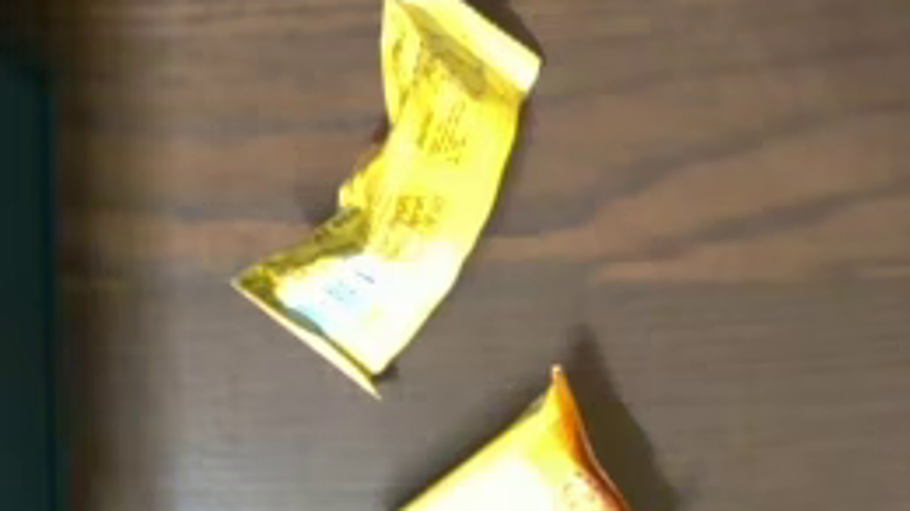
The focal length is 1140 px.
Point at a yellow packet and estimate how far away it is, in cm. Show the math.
Position in the image: (351, 288)
Edges: (312, 345), (481, 15)
Apparent span = sqrt((481 - 312)^2 + (345 - 15)^2) = 371 px
Physical span: about 10.5 cm
Distance from the camera = focal length * physical span / apparent span = 1140 * 10.5 / 371 = 32.3 cm
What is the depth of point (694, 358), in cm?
32.8
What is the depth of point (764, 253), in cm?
32.9
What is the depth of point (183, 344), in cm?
34.4
